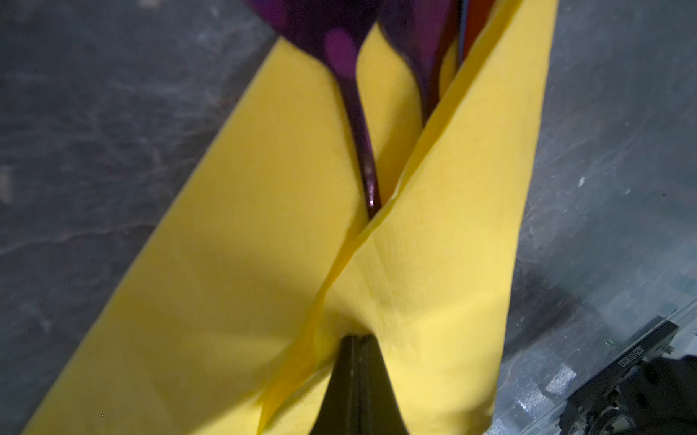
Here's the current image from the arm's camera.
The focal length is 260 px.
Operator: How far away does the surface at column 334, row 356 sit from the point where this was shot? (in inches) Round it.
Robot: 3
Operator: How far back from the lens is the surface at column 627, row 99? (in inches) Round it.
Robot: 4
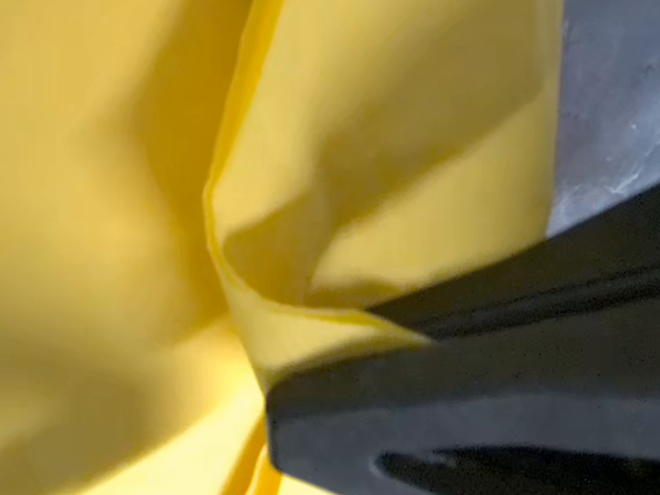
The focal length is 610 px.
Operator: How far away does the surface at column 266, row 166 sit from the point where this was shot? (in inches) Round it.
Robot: 4
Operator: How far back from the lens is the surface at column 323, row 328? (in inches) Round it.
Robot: 3
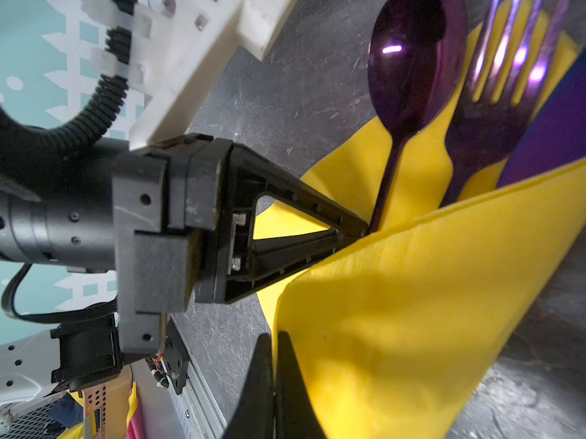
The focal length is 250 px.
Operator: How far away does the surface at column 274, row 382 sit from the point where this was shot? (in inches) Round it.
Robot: 3
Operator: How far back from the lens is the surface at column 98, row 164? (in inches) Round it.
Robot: 4
